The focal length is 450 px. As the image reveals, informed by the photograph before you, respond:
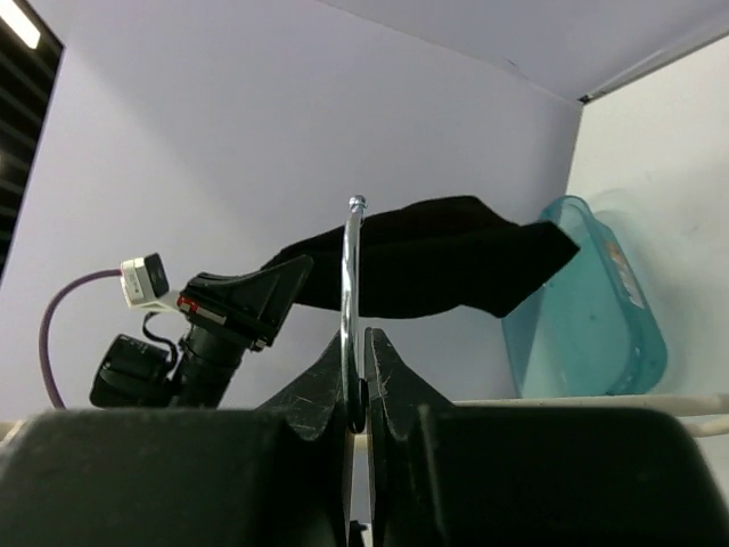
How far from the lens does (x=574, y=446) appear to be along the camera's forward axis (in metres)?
0.03

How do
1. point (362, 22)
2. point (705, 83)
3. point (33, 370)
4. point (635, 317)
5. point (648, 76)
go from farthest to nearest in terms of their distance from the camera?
point (362, 22) → point (648, 76) → point (33, 370) → point (705, 83) → point (635, 317)

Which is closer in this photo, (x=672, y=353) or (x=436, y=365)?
(x=672, y=353)

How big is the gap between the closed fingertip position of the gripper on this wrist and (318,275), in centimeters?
31.6

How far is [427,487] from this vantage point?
0.113 feet

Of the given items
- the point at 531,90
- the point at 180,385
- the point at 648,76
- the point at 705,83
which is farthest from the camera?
the point at 531,90

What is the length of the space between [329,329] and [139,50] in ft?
1.89

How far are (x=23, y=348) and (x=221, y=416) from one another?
846mm

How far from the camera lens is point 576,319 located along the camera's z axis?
76.6 cm

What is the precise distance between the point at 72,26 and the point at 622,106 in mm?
947

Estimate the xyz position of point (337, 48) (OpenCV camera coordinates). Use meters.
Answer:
(-0.046, -0.419, 0.835)

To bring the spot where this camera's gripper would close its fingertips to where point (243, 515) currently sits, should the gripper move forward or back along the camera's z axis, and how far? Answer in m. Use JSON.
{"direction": "back", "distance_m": 0.116}

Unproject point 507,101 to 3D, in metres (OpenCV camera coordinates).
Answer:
(0.302, -0.353, 0.927)

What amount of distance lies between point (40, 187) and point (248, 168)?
1.071 feet

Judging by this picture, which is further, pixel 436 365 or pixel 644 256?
pixel 436 365

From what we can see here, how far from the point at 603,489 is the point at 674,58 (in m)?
0.91

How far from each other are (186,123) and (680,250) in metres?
0.79

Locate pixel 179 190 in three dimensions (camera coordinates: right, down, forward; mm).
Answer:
(-310, -137, 757)

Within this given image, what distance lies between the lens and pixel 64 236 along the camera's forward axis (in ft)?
2.33

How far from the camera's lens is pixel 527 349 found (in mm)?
845

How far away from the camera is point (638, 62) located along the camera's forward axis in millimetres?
791

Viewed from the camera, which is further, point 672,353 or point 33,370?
point 33,370

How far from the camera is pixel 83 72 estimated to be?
723 millimetres

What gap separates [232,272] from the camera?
77.6 centimetres

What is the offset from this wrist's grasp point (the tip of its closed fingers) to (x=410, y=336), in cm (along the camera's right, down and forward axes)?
(9.6, 10.6, 71.3)

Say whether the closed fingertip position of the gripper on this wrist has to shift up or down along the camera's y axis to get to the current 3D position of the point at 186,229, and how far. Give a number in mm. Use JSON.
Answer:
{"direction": "up", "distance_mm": 90}

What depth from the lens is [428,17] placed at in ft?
2.70
